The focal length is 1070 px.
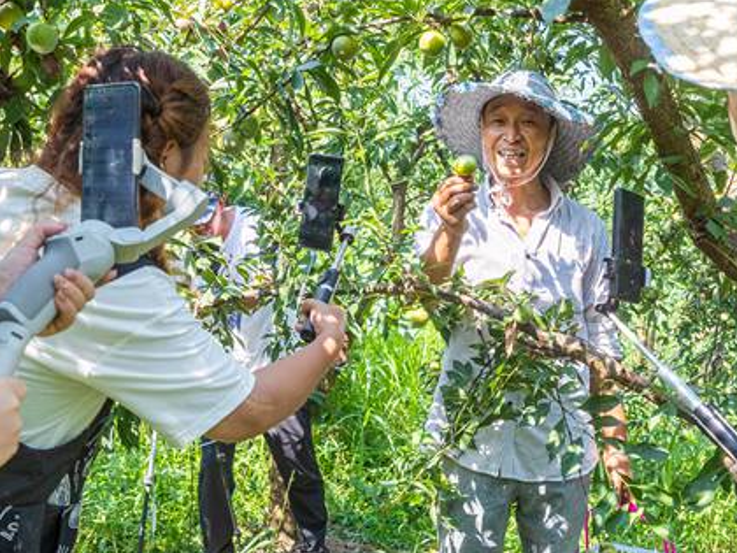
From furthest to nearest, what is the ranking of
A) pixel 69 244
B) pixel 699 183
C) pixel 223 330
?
pixel 223 330, pixel 699 183, pixel 69 244

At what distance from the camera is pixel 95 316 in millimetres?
1578

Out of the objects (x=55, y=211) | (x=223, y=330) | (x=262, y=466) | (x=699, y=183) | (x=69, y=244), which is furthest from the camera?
(x=262, y=466)

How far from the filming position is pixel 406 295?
7.95ft

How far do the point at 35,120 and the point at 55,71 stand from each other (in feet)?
0.53

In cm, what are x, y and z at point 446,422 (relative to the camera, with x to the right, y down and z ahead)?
(20, 37, 276)

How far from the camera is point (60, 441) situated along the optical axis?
1.75 metres

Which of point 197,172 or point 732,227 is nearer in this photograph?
point 197,172

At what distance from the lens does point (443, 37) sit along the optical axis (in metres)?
2.85

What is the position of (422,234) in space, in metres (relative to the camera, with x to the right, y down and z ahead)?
(0.14, -0.11, 2.80)

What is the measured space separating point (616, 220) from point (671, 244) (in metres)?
1.11

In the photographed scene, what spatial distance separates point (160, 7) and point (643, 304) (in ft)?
5.53

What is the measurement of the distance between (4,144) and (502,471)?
1.53m

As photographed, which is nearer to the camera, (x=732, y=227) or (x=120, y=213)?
(x=120, y=213)

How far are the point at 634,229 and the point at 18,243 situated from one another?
1.17 metres

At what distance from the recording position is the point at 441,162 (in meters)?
3.74

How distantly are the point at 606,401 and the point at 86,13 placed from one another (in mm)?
1353

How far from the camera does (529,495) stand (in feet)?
9.58

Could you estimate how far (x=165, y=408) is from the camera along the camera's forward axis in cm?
165

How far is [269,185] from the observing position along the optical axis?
2929mm

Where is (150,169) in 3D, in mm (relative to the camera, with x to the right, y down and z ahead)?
(-326, -160, 1583)

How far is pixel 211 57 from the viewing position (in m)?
2.79

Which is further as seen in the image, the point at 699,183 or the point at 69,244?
the point at 699,183
